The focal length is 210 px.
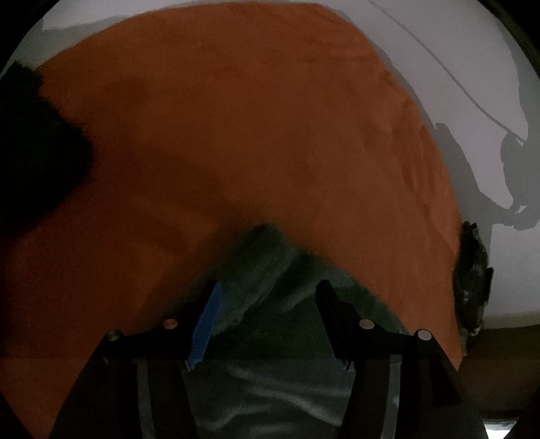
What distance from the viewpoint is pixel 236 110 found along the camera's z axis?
197 mm

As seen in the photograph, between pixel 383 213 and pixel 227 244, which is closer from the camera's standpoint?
pixel 227 244

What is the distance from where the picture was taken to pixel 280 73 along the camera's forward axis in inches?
8.86

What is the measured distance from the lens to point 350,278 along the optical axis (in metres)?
0.228

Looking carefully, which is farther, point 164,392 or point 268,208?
point 268,208

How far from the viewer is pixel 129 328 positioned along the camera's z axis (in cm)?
13.9

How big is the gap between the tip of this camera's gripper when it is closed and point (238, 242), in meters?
0.066

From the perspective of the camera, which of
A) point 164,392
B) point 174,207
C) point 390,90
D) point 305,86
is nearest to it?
point 164,392

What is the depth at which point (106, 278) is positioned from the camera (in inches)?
5.40

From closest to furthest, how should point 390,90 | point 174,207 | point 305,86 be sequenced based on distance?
point 174,207, point 305,86, point 390,90

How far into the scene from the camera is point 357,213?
245 millimetres

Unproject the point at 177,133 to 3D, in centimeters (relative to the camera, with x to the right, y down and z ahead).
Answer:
(-8.8, -9.5, 17.4)

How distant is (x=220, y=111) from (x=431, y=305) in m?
0.522

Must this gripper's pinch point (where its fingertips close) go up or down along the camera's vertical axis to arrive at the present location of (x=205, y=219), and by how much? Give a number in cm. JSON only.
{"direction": "up", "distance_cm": 4.4}

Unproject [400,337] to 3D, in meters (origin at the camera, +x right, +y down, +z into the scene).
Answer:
(0.058, 0.047, 0.069)

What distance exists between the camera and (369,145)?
27.3 cm

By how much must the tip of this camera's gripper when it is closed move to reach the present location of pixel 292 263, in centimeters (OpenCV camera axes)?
(2.4, -0.3, 7.0)

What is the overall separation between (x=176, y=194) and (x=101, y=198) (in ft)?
0.244

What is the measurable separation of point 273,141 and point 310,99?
0.330 feet

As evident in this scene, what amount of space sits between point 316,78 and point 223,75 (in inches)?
5.71

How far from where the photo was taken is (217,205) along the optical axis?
0.600 feet

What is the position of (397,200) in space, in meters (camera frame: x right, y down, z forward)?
(0.208, -0.048, 0.287)

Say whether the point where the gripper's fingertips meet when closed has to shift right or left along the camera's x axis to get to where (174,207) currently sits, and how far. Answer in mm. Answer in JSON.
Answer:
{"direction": "left", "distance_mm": 81}

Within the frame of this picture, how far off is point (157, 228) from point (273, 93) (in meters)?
0.204

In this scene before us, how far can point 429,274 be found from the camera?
32.6 cm

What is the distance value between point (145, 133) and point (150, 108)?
31 mm
